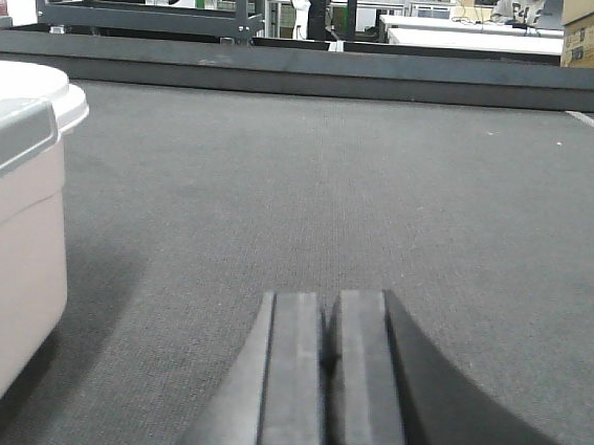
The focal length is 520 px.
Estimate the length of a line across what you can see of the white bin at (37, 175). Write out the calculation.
Actual size ≈ 18.1 cm
Endpoints: (37, 65), (37, 348)
Size in pixels = 348 - 65 = 283 px
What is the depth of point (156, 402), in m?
0.276
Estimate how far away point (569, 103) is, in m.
0.970
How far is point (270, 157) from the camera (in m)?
0.654
